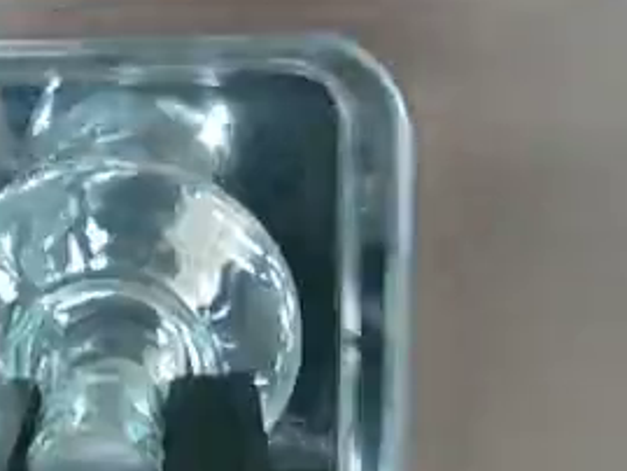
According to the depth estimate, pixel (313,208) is 26.2 cm from the camera.
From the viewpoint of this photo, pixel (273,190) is 25.8 cm away.
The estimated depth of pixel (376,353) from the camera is 26.9 cm.
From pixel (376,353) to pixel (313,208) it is 4.5 cm.
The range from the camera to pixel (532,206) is 27.4 cm.
